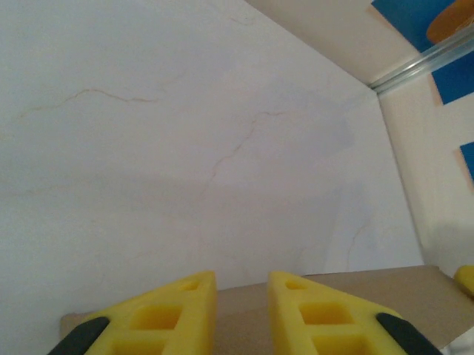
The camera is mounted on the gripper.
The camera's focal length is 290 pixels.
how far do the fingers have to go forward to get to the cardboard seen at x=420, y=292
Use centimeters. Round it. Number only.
9
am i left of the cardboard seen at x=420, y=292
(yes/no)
yes
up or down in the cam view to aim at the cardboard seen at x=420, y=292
down
